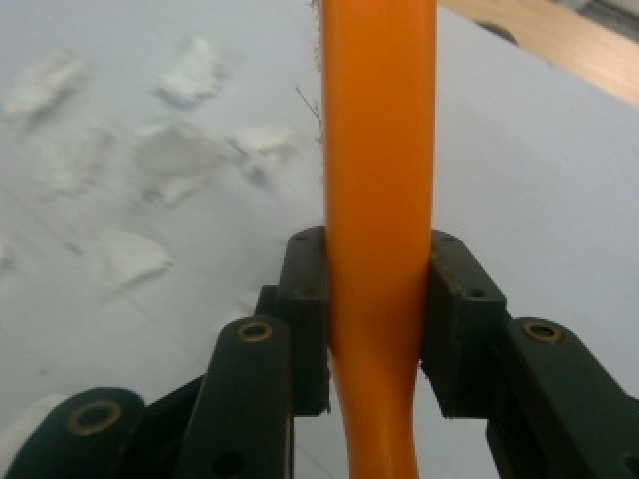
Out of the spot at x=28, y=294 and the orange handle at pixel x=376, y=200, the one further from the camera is the spot at x=28, y=294.
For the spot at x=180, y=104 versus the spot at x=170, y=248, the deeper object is the spot at x=180, y=104.
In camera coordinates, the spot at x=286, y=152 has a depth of 25.7 cm.
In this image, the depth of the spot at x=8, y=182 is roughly 24.3 cm.
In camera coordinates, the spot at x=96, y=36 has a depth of 29.5 cm.
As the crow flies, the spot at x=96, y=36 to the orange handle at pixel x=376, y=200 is 29.4 cm.
